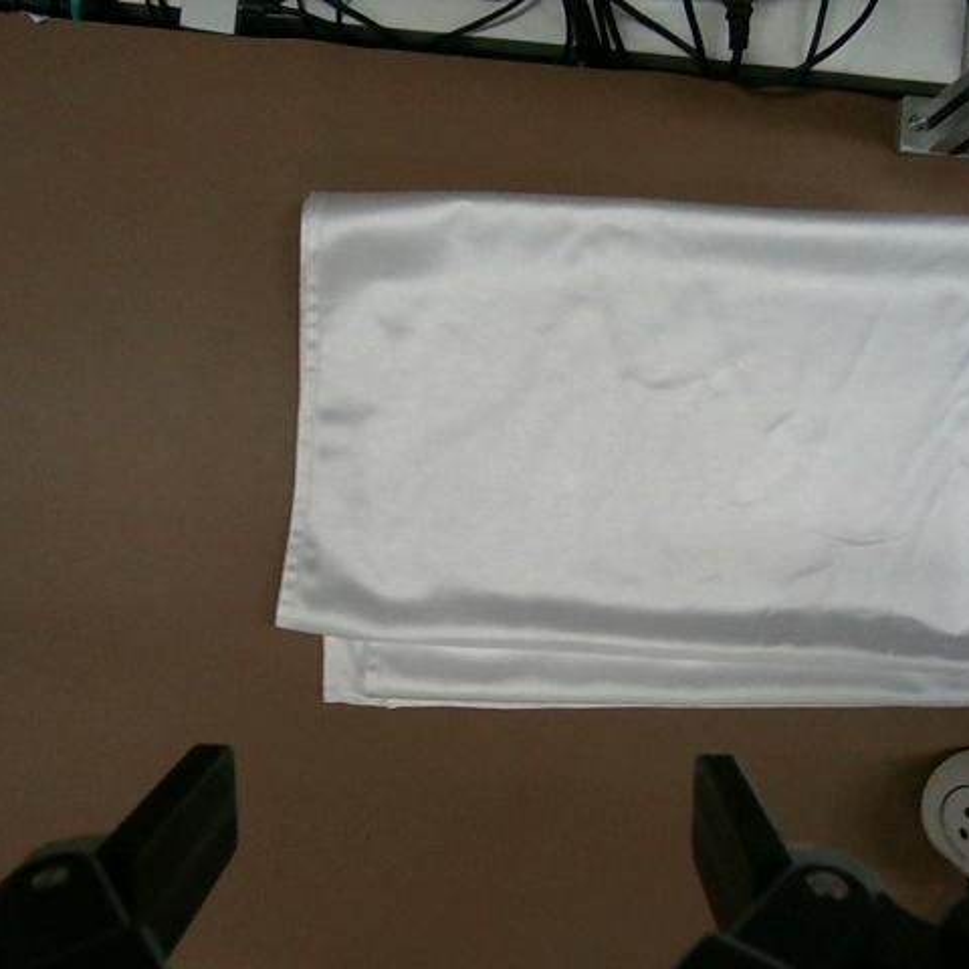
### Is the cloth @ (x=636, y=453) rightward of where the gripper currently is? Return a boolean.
true

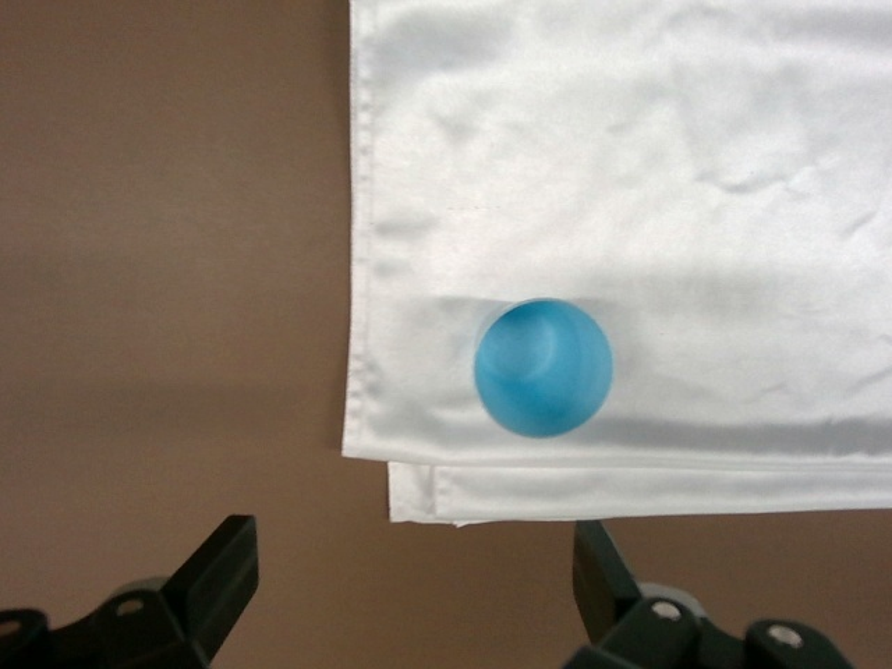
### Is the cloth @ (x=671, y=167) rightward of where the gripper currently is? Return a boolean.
true

